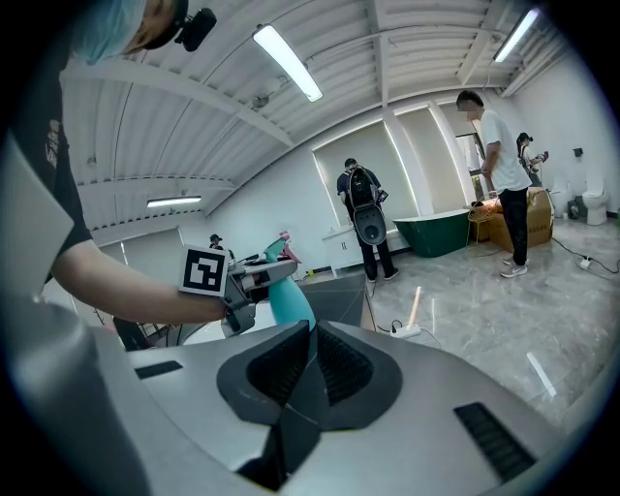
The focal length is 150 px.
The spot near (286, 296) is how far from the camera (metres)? 0.27m
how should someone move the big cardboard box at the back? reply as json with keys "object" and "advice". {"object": "cardboard box", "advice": "clear the things off the top first, then lift it from underneath with both hands, getting help if it's heavy"}
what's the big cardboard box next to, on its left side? the bathtub
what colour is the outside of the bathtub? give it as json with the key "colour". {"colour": "green"}
